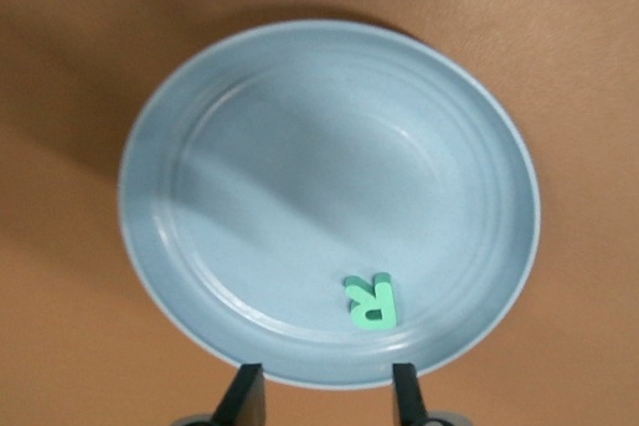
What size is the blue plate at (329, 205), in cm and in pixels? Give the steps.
Real size ≈ 19.0 cm
Edge pixels: (119, 204), (539, 204)
Size in pixels = 539 - 119 = 420 px
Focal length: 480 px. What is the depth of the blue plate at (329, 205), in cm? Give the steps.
Depth = focal length × real size / size in pixels = 480 × 19.0 / 420 = 21.7 cm
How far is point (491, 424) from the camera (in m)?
0.313
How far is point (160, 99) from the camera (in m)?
0.199
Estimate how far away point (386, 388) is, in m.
0.301
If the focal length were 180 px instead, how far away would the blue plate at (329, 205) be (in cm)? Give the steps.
Depth = focal length × real size / size in pixels = 180 × 19.0 / 420 = 8.1 cm
